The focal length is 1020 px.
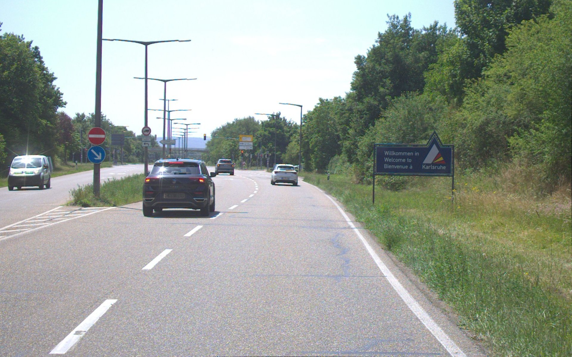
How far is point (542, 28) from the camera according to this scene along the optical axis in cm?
4799

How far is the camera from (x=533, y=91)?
134ft

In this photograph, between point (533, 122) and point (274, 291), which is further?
point (533, 122)

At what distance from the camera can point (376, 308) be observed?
417 inches

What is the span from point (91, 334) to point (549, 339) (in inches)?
152

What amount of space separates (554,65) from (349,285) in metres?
22.6

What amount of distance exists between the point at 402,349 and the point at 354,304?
99.0 inches

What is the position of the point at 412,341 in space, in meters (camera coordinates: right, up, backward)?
(1.09, -1.40, -8.66)

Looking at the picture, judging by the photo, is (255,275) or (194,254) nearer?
(255,275)

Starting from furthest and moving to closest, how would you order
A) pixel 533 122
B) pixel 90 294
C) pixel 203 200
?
pixel 533 122 > pixel 203 200 > pixel 90 294

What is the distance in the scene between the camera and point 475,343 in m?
8.73

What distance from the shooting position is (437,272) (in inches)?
517

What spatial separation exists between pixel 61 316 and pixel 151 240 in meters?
9.05

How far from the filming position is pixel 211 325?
9.37 metres

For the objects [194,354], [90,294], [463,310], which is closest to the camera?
[194,354]

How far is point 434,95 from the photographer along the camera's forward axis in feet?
245

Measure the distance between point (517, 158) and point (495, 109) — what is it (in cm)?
476

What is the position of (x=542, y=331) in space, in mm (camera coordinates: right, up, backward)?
(2062, -1249, -8162)

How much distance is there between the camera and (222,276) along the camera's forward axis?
13229mm

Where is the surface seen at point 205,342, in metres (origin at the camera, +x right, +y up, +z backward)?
(-0.66, -1.39, -8.48)

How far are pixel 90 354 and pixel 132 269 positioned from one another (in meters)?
6.08

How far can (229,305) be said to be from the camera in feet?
34.8

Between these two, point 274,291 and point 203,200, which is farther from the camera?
point 203,200
